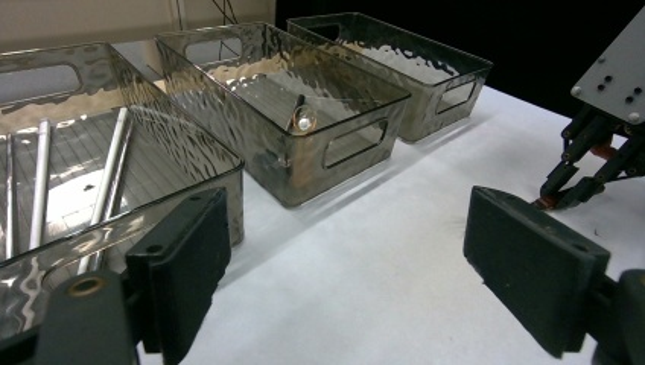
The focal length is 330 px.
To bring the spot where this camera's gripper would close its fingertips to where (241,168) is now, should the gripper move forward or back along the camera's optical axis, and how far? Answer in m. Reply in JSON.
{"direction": "forward", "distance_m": 0.098}

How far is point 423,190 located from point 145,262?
306 mm

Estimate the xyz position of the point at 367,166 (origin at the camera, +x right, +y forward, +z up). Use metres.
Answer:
(0.047, 0.344, 0.017)

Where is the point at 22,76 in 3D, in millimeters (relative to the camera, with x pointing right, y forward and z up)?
(-298, 325, 105)

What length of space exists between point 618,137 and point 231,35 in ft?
1.83

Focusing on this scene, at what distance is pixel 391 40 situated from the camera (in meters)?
0.54

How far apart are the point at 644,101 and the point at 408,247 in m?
0.21

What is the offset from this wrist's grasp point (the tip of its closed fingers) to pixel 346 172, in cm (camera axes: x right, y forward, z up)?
(1.3, 20.8, 1.7)

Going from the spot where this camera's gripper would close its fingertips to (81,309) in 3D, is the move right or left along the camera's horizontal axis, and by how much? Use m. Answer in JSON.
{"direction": "left", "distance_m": 0.050}

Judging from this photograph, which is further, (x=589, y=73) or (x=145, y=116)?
(x=145, y=116)

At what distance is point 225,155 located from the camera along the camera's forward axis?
232 millimetres

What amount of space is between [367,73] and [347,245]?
193mm

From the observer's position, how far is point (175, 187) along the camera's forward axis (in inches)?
11.64

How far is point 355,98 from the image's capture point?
0.38m

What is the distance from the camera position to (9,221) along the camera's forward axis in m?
0.25

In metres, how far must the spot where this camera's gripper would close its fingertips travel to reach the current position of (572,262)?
0.06

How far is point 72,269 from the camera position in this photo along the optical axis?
0.17 m

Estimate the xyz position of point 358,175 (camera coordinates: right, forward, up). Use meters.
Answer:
(0.037, 0.343, 0.008)

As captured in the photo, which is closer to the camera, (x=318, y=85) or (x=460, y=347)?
(x=460, y=347)

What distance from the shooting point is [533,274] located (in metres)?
0.07

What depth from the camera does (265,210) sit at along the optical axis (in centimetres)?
29.1

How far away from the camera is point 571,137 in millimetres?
323

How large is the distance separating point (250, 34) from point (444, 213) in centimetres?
34.7

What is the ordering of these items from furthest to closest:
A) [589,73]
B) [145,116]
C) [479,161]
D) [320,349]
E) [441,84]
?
[479,161] > [441,84] > [145,116] > [589,73] > [320,349]

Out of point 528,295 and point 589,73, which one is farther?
point 589,73

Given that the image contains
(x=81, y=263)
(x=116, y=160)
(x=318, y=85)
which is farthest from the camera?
(x=318, y=85)

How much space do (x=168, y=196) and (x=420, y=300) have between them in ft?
0.60
